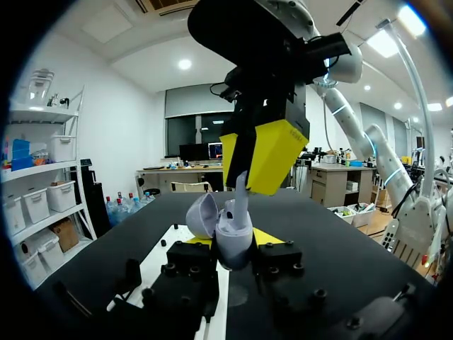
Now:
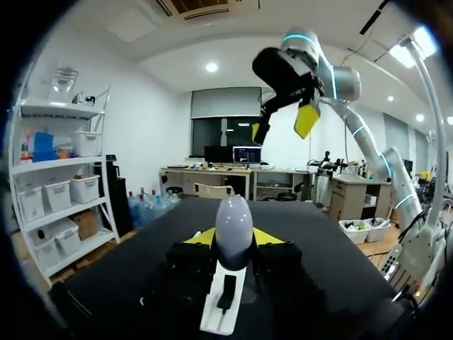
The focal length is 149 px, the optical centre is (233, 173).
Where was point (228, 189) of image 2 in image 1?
[206, 185]
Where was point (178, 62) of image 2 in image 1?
[152, 60]
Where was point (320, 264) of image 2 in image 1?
[317, 247]
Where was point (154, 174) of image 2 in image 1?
[130, 177]
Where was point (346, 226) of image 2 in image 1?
[333, 212]
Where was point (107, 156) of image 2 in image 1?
[82, 161]
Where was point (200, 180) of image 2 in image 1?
[177, 179]
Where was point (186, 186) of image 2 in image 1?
[163, 187]
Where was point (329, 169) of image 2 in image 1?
[307, 159]
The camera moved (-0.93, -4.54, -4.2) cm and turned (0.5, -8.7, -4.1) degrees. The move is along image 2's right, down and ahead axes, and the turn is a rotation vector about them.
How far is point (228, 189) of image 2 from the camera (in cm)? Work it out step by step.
Match in image 1: (206, 185)
Lens distortion: small
Corrected for the turn = (206, 185) rotated by (-0.5, 8.7, 4.1) degrees = (228, 185)
Shift in y = 185 - 189 = -4 px, too small to triangulate
Depth ≈ 159.0 cm
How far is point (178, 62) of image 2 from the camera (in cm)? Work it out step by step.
Match in image 1: (152, 60)
Lens distortion: too large to triangulate
Depth ≈ 179.1 cm
